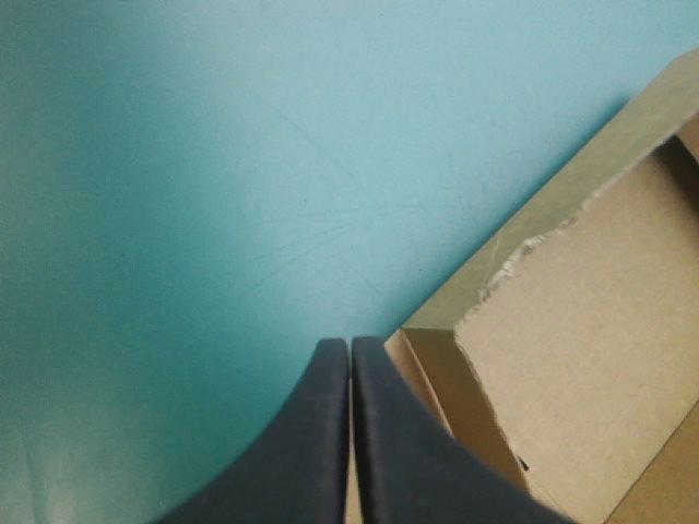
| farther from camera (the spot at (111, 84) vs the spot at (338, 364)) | the spot at (111, 84) |
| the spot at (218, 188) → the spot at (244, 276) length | 57 millimetres |
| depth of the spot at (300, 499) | 63 millimetres |
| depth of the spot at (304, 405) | 88 millimetres |
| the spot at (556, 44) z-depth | 388 millimetres |
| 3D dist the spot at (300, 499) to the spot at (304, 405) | 25 millimetres |
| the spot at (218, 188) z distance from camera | 335 millimetres |
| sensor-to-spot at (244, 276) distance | 330 millimetres |
